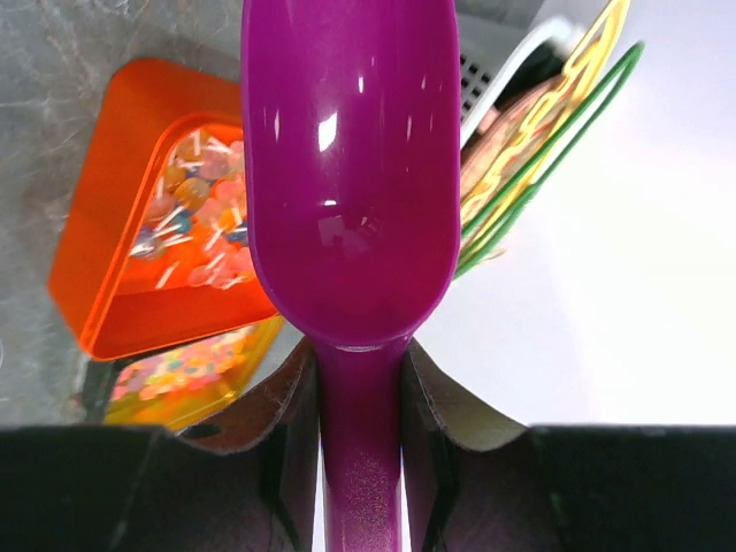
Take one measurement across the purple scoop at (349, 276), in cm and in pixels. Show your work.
True span ≈ 5.1 cm
Endpoints: (259, 276), (451, 276)
Span in pixels = 451 - 259 = 192 px
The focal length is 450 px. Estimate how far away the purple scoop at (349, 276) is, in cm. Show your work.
Depth = focal length × true span / span in pixels = 450 × 5.1 / 192 = 12.0 cm
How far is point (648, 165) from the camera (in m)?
0.46
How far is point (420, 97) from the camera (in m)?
0.12
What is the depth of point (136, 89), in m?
0.22
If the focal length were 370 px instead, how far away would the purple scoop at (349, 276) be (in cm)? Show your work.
Depth = focal length × true span / span in pixels = 370 × 5.1 / 192 = 9.8 cm
